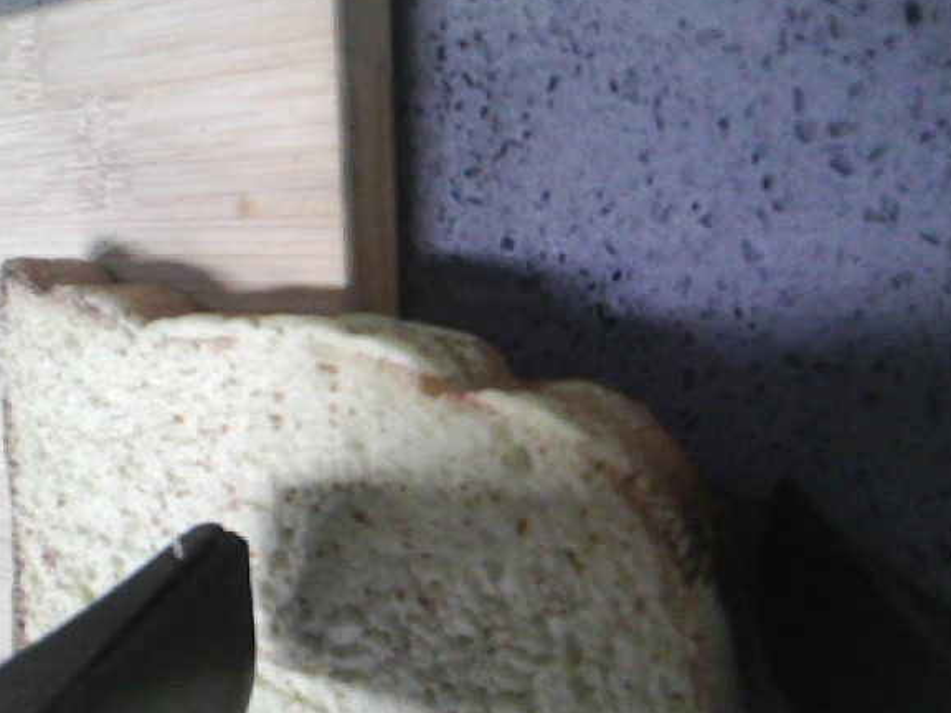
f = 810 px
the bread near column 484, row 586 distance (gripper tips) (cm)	0.3
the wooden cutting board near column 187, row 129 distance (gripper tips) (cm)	10.2
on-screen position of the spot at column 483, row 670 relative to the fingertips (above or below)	below
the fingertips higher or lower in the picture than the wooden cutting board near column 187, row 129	lower
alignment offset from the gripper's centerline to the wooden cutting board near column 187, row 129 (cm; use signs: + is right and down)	(-5.9, -5.6)
